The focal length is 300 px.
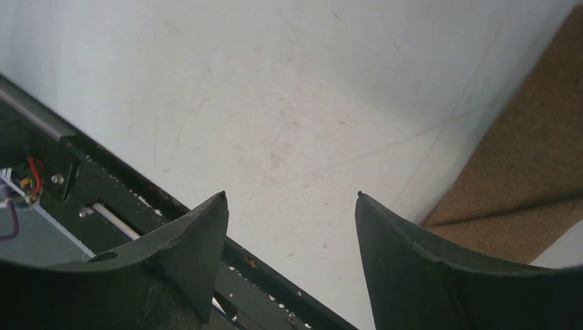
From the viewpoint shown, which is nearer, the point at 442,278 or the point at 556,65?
the point at 442,278

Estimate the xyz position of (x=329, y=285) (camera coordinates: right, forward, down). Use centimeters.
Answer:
(3.5, 29.3, 11.9)

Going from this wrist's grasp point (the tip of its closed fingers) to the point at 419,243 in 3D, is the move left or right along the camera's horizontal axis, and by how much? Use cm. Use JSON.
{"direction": "right", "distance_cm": 3.8}

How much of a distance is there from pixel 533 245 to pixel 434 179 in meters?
0.078

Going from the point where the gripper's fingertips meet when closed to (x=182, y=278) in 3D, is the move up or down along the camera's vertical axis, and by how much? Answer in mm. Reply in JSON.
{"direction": "down", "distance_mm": 17}

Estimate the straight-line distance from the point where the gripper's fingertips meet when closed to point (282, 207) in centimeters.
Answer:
14.9

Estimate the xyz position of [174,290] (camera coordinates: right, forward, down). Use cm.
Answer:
(-3.4, 8.3, 3.5)

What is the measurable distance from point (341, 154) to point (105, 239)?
32.9 centimetres

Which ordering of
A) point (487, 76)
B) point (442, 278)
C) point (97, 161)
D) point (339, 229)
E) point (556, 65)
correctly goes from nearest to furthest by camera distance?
point (442, 278), point (556, 65), point (487, 76), point (339, 229), point (97, 161)

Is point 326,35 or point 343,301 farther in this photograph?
point 343,301

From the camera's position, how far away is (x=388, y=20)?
236 millimetres

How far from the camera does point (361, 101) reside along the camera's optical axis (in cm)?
25.3

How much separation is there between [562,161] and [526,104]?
0.043 m

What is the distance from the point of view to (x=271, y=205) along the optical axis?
0.983ft

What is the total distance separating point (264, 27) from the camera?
0.892 ft

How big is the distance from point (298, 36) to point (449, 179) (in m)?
0.178

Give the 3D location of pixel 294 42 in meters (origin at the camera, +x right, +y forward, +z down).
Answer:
(0.001, 0.265, -0.109)

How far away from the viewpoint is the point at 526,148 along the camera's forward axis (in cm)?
19.5

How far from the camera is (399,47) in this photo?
9.33 inches

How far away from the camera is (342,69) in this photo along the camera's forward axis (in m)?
0.254

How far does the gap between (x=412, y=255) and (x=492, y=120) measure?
196 millimetres

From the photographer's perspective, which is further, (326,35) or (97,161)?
(97,161)

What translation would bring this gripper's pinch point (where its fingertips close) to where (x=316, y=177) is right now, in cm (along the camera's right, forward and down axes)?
(2.3, 12.9, -0.5)

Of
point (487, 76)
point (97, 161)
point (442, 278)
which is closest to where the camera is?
point (442, 278)

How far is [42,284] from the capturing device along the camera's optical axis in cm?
4.3

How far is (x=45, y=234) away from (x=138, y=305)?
0.495 meters

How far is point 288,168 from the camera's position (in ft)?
0.940
